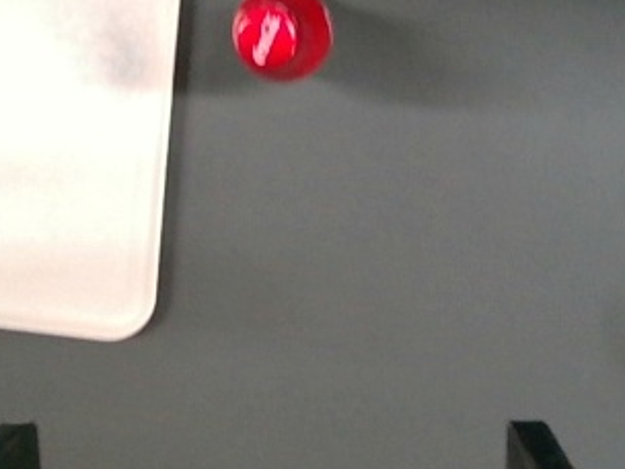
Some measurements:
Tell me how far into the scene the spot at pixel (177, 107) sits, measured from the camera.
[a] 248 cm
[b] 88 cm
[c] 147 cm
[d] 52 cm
[d]
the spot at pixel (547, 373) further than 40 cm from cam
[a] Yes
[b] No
[a]
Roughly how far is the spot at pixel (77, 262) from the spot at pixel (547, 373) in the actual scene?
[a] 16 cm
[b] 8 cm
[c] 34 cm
[c]
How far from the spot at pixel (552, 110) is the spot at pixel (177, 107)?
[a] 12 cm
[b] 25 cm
[b]
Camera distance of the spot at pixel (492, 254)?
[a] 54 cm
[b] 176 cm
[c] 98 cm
[a]
